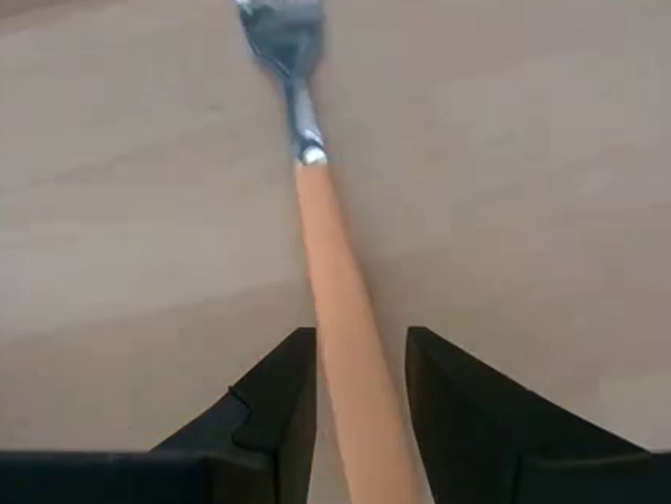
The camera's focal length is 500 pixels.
Operator: the depth at the fork at <326, 275> (millimeters)? Just the number.
Robot: 159
Operator: What's the camera's distance to the point at <47, 143> (millimeters)? Just the number.
Robot: 169
Operator: How far is the point at <622, 203> from where the picture was taken (millimeters)? Just the number.
Robot: 164
Operator: Distance, the point at <622, 203> to the fork at <326, 275> (millimeters)? Just the number.
Robot: 96
Operator: Camera-to-point at <337, 117> range (millimeters)? Just the number.
Robot: 165
